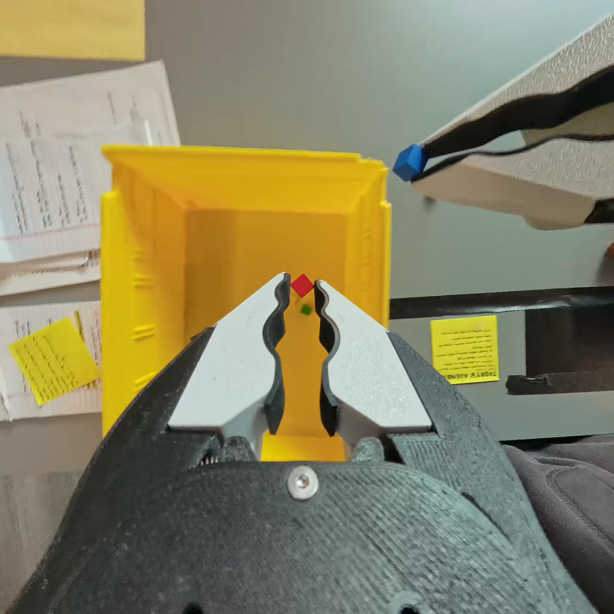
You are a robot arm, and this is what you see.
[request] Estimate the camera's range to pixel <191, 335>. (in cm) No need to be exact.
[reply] 30 centimetres from the camera.
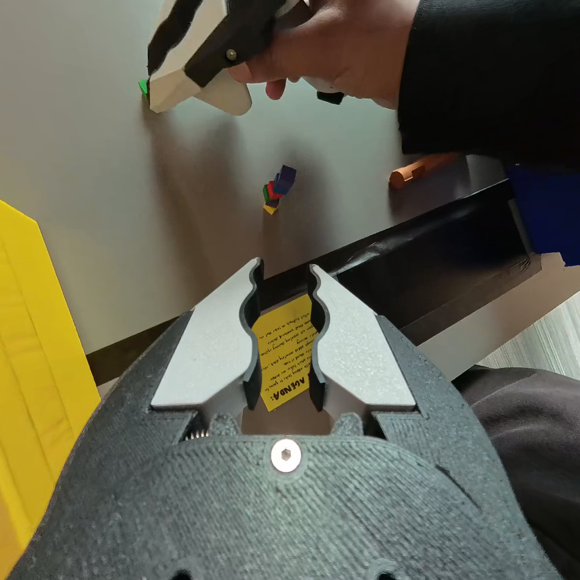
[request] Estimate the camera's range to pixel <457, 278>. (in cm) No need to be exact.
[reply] 28 centimetres from the camera.
